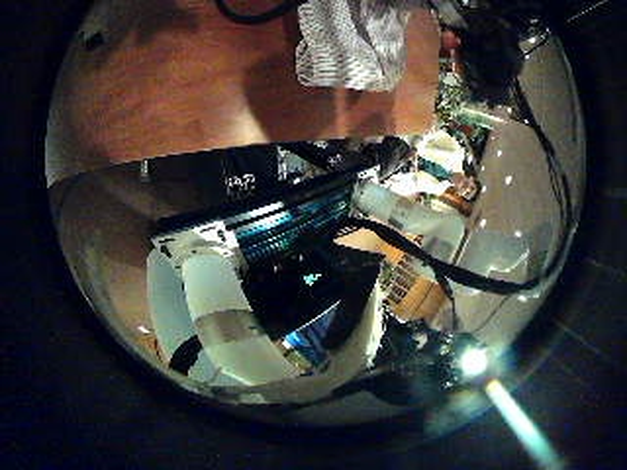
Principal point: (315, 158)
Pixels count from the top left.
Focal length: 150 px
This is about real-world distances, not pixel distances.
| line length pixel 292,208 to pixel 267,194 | 60 mm. |
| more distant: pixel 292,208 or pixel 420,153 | Pixel 420,153. |
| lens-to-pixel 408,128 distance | 433 mm. |
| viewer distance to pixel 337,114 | 218 mm. |
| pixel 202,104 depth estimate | 109 mm. |
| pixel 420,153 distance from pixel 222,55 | 1249 mm. |
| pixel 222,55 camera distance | 103 mm. |
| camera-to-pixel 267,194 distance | 280 mm. |
